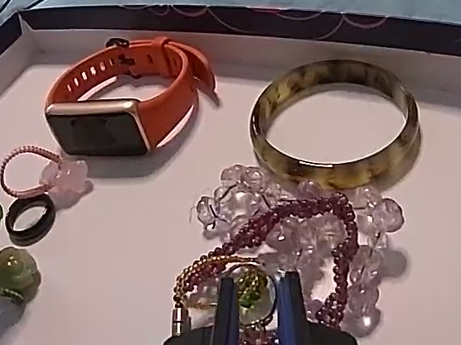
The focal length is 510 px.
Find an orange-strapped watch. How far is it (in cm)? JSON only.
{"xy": [86, 127], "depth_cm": 19.3}
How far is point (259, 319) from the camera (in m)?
0.140
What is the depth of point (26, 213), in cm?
19.4
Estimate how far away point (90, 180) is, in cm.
19.9
